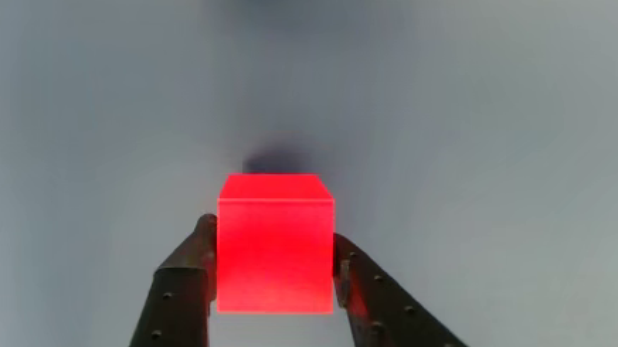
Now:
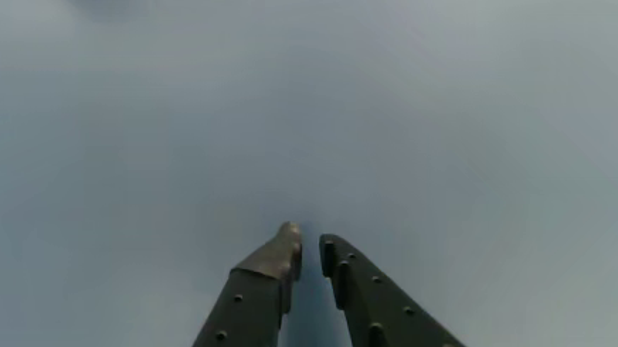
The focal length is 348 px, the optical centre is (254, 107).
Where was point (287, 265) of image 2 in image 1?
on the gripper
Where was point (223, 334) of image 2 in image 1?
on the gripper
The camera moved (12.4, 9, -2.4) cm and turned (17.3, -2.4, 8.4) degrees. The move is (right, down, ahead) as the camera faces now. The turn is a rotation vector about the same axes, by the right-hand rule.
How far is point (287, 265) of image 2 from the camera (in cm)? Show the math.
Same point in image 1: it moves with the camera, so can't triangulate
Depth by eye ≈ 9.8 cm
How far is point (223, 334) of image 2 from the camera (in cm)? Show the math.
Same point in image 1: it moves with the camera, so can't triangulate
Depth by eye ≈ 7.5 cm
